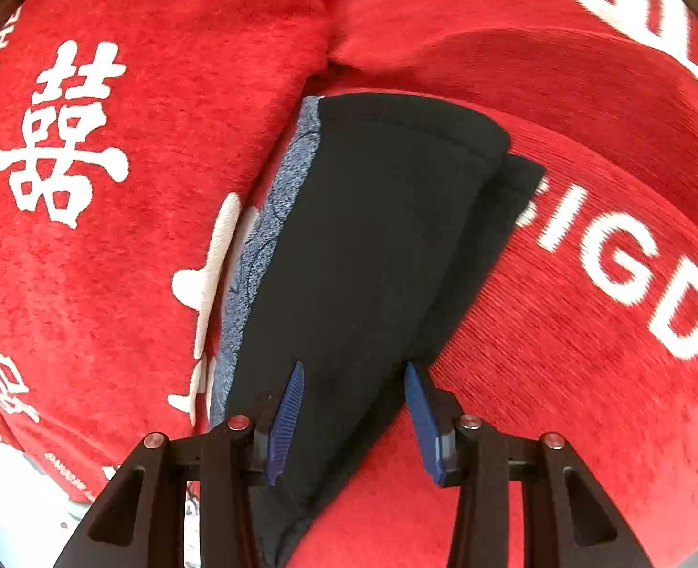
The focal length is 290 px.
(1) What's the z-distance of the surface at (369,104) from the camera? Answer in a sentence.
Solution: The camera depth at the surface at (369,104) is 134 mm.
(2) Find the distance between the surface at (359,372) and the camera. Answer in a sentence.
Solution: The z-distance from the camera to the surface at (359,372) is 134 mm.
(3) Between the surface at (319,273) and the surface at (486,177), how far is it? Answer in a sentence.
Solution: Between the surface at (486,177) and the surface at (319,273), the distance is 95 mm.
